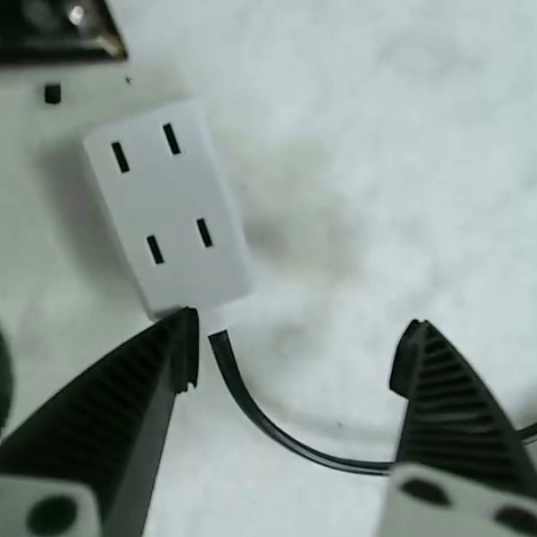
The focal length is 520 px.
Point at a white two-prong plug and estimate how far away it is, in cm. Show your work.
Position in the image: (170, 214)
Edge pixels: (136, 116), (205, 309)
Size in the image = √((205 − 136)² + (309 − 116)²) = 205 px
Physical size ≈ 4.6 cm
Depth = focal length × physical size / size in the image = 520 × 4.6 / 205 = 11.7 cm
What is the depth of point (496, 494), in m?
0.074
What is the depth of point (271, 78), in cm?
13.3
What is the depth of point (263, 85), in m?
0.133
